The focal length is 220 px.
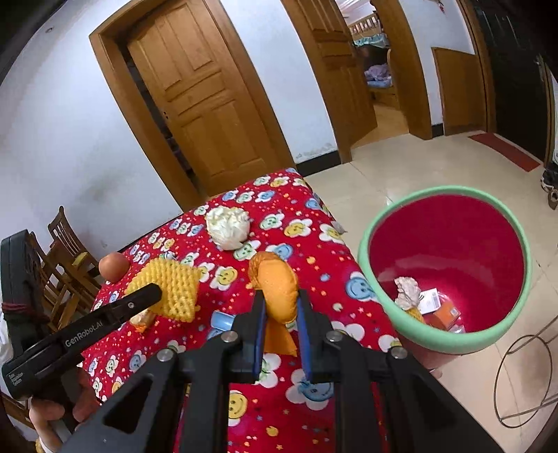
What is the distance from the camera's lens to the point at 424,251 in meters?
0.326

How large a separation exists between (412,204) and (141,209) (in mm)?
1919

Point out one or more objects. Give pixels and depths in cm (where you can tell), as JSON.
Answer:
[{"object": "wire stand", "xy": [526, 379]}, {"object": "orange snack wrapper", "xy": [277, 282], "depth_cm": 12.1}]

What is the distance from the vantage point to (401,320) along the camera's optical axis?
161mm

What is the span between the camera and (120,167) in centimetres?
128.2

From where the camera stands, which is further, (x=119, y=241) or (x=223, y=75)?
(x=119, y=241)

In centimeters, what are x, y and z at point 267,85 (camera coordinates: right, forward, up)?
(-8.0, 112.1, 102.2)

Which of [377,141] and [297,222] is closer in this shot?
[297,222]

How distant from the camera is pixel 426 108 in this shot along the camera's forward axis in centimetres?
123.9

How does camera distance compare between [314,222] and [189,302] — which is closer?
[189,302]

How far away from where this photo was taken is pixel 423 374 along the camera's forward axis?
0.165ft

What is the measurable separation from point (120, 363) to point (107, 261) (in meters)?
0.257

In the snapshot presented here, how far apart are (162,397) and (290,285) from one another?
0.291ft

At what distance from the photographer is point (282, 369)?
0.154 m

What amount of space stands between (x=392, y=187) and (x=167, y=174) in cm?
158.8

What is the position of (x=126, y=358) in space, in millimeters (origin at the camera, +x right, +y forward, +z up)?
(-219, 212, -166)

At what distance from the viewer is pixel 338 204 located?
1.214 metres

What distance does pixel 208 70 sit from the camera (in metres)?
1.159
